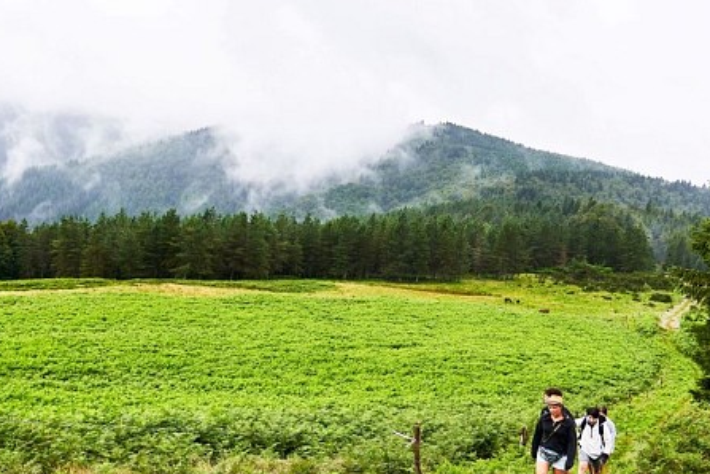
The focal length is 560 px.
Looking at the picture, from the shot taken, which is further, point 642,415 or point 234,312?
point 234,312

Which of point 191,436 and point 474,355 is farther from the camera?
point 474,355

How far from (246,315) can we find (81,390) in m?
23.5

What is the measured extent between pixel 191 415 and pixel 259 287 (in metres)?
54.3

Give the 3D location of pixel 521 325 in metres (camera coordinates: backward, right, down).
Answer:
(-52.95, 14.50, 8.07)

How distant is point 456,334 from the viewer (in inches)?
1721

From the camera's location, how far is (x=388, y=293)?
73118 millimetres

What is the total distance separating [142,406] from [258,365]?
1045cm

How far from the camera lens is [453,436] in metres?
17.8

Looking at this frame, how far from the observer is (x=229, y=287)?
68117 millimetres

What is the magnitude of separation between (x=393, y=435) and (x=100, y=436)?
8.51 metres

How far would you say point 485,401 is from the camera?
2515cm

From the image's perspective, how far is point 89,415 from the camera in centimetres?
1624

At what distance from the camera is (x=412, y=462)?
14835 mm

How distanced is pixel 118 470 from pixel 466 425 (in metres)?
12.4

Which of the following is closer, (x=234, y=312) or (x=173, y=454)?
(x=173, y=454)

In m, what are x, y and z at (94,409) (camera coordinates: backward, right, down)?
(-18.12, -9.03, 6.00)

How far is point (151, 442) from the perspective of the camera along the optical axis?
1317 centimetres

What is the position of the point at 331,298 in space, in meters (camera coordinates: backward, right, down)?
(-59.10, -2.78, 6.57)

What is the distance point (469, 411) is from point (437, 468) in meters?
8.34

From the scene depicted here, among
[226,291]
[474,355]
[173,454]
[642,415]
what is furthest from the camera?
[226,291]

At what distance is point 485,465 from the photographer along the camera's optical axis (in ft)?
49.5

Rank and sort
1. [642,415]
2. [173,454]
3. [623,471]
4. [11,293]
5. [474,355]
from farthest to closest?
[11,293] → [474,355] → [642,415] → [623,471] → [173,454]
